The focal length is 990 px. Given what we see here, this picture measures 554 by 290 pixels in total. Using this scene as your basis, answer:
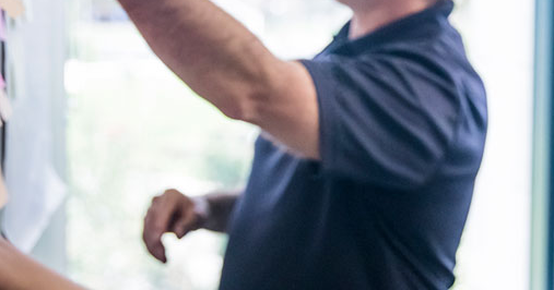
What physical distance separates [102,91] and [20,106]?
93cm

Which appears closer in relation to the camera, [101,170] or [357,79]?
[357,79]

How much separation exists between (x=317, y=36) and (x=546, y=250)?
0.84 metres

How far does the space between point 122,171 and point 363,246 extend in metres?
1.19

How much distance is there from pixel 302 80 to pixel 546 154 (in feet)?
5.27

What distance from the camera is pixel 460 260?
8.66ft

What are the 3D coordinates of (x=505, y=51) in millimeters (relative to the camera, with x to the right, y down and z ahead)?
(605, -248, 2605)

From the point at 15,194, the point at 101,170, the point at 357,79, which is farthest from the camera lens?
the point at 101,170

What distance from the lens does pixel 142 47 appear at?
96.0 inches

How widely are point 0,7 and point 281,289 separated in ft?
1.74

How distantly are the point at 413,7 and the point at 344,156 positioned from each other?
39cm

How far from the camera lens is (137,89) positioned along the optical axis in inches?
96.5

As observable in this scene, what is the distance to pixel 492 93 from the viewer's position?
103 inches

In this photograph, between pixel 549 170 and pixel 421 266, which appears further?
pixel 549 170

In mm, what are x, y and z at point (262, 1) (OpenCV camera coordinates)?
(-34, -357, 2490)

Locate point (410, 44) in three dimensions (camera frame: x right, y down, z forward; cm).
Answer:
(19, -14, 140)

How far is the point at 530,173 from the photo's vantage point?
2.63 metres

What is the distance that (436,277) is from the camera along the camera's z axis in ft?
4.72

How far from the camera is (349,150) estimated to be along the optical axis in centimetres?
120

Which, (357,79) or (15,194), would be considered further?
(15,194)

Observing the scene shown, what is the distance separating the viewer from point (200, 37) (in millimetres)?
1065

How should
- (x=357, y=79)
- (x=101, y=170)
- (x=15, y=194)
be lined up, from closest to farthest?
(x=357, y=79) → (x=15, y=194) → (x=101, y=170)

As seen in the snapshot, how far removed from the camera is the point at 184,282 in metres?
2.50
